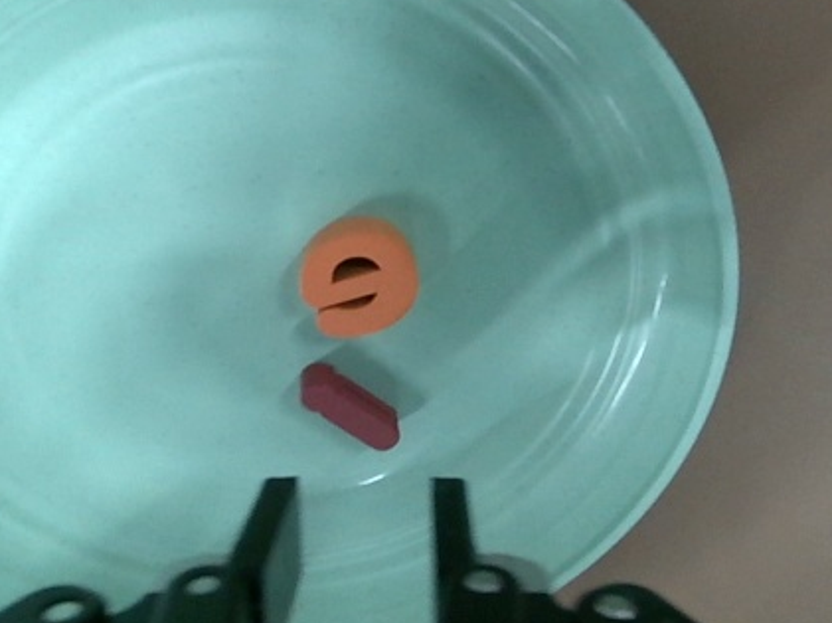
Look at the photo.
- lateral and vertical fingertip move to the green plate at (10, 145): 68 millimeters to the left / 80 millimeters up.
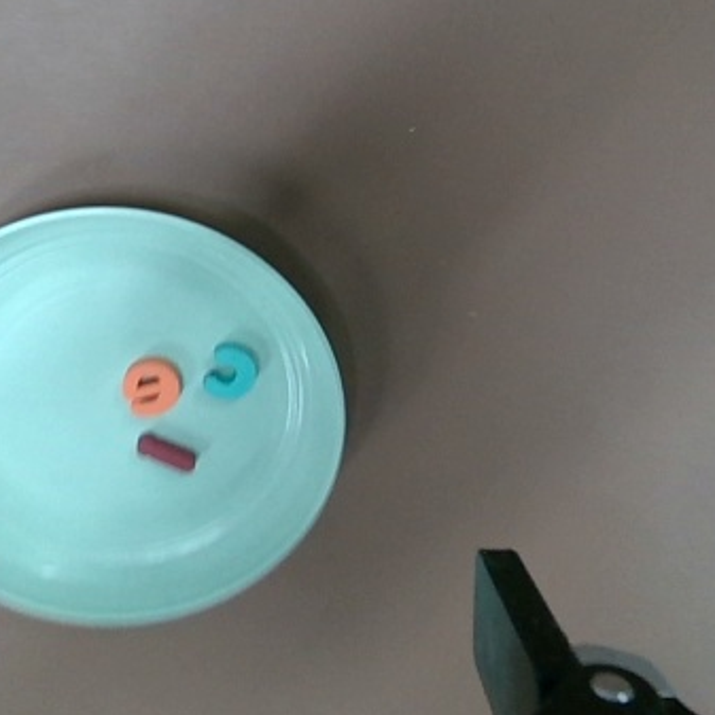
- lateral and vertical fingertip move to the green plate at (5, 355): 111 millimeters to the left / 3 millimeters up.
